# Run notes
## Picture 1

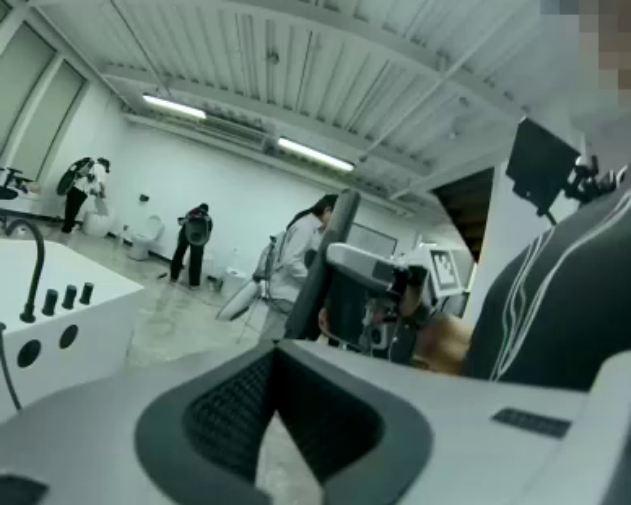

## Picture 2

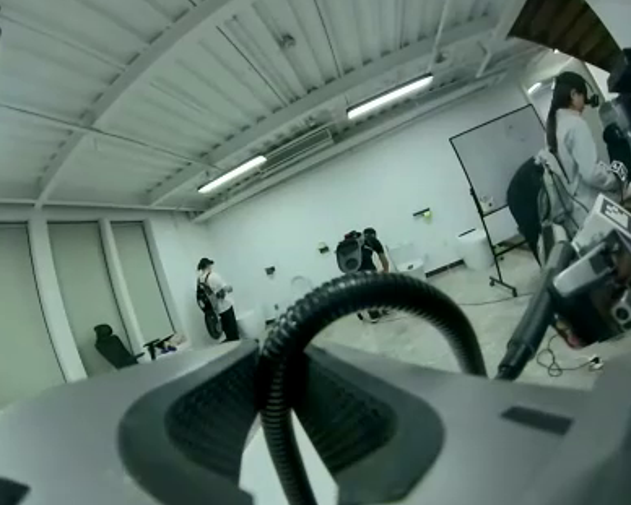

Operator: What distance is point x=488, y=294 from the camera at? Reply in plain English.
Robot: Its depth is about 8.3 ft.
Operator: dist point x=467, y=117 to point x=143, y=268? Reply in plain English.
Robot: Close to 19.0 ft.
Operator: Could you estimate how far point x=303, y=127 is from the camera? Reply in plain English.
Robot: Somewhere near 10.8 ft.
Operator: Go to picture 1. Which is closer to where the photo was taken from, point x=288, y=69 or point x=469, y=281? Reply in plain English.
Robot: Going with point x=288, y=69.
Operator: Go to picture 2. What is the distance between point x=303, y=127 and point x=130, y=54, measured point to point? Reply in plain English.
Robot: Around 8.4 ft.
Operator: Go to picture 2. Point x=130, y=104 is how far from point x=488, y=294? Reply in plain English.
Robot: Approximately 13.1 ft.
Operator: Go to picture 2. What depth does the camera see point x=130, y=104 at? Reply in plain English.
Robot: It's roughly 4.8 ft from the lens.
